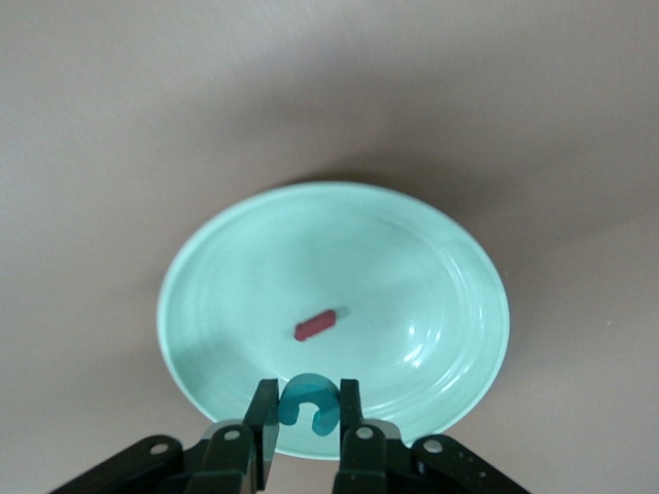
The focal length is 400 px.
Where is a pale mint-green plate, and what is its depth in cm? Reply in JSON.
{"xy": [413, 288], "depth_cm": 23.0}
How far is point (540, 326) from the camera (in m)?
0.252
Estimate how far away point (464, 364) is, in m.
0.244
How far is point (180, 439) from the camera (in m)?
0.302
